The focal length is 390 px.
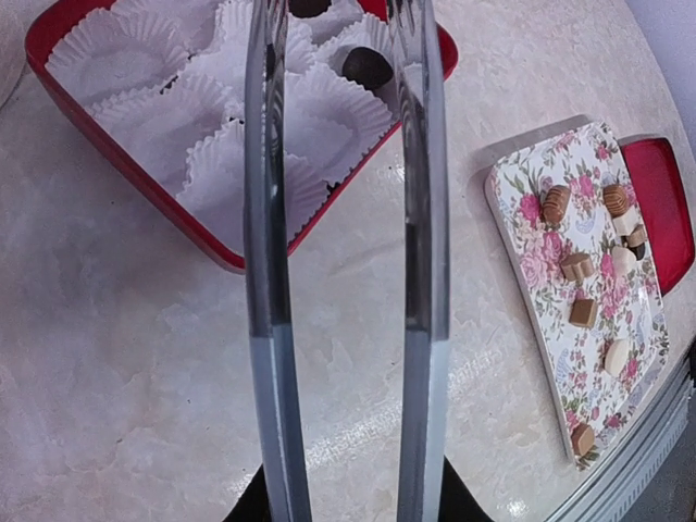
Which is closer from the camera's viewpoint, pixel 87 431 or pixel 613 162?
pixel 87 431

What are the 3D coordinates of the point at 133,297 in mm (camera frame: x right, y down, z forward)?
(-116, 19, 184)

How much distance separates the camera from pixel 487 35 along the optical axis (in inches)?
11.53

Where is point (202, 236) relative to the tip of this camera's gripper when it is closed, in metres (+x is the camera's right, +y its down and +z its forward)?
(-0.061, -0.061, 0.055)

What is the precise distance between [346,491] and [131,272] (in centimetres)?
18.4

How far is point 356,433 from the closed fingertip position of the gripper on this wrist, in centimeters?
13.8

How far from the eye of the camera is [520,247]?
0.274 meters

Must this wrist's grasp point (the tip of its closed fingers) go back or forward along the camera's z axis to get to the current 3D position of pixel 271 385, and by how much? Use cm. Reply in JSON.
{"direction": "back", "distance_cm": 3.6}

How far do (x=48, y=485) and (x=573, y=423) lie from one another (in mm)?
407

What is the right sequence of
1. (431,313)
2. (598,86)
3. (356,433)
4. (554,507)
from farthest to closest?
(598,86)
(554,507)
(356,433)
(431,313)

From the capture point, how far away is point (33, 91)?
16.5cm

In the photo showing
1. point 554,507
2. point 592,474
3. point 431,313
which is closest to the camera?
point 431,313

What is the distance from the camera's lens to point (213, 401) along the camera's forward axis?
0.194m

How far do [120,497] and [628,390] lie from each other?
462mm

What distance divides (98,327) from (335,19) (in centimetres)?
24.1

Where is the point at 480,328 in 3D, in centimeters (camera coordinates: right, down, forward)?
(9.2, 4.7, 25.8)

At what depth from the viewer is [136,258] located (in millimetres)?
186

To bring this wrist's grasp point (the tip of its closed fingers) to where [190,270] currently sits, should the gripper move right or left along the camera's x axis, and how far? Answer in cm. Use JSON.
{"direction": "left", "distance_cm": 8.7}

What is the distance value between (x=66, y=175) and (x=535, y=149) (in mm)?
329

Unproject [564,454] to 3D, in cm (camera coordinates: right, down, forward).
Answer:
(19.9, 17.7, 28.5)

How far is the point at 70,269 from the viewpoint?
0.172 meters

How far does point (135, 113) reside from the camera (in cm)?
17.5

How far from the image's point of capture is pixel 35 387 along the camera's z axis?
6.20 inches

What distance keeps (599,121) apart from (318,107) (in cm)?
32.7

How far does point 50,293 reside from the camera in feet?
0.546

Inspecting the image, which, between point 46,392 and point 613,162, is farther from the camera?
point 613,162
